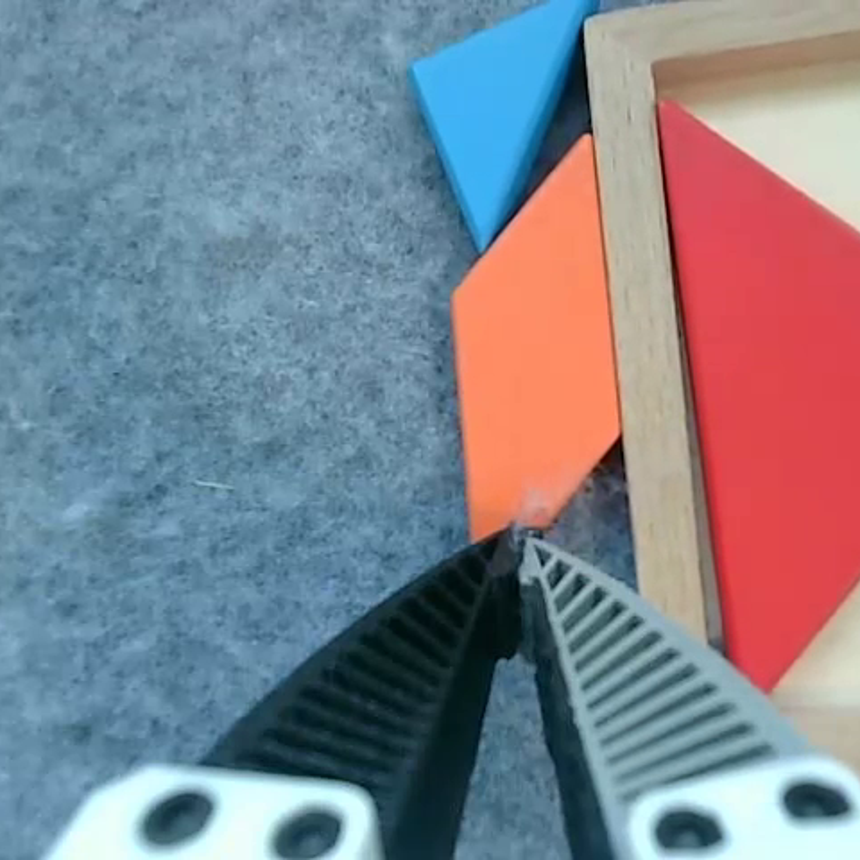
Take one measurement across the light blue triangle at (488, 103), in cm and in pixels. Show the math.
Real span ~ 2.5 cm
Edge pixels: (408, 70), (549, 129)
Span in pixels = sqrt((549 - 408)**2 + (129 - 70)**2) = 153 px
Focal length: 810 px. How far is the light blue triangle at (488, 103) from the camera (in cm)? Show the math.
Distance = focal length * real span / span in pixels = 810 * 2.5 / 153 = 13.2 cm
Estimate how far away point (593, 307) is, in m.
0.124
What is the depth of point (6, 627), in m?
0.139
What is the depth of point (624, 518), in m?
0.128
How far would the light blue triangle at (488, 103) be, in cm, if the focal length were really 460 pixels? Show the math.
Distance = focal length * real span / span in pixels = 460 * 2.5 / 153 = 7.5 cm
